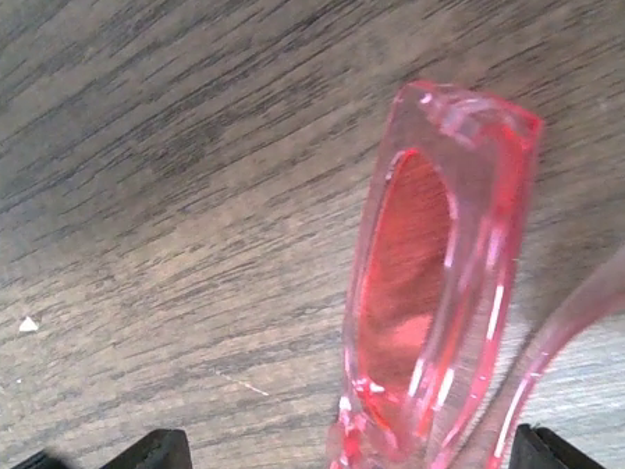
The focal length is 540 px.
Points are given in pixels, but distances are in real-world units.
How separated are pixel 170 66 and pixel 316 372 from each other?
0.264 ft

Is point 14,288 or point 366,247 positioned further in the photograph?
point 14,288

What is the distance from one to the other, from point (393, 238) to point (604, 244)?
0.04 m

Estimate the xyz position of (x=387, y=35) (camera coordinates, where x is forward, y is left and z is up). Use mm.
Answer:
(102, -14, 37)

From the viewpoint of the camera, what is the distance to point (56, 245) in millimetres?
157

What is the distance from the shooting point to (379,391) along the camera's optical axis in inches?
5.11

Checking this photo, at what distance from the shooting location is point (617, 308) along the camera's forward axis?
104 millimetres

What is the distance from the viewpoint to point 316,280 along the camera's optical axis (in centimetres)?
12.8

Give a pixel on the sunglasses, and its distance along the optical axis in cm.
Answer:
(434, 320), 11.7 cm

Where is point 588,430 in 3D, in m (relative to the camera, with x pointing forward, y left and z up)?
(0.116, -0.062, -0.044)

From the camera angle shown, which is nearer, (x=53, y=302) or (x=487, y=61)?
(x=487, y=61)

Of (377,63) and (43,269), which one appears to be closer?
(377,63)

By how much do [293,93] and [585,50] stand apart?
0.06 metres

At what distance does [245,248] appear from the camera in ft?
0.43

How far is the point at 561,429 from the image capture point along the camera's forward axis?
0.12 meters

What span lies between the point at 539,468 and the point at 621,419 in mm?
44

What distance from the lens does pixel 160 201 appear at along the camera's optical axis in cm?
13.6

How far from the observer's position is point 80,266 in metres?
0.16
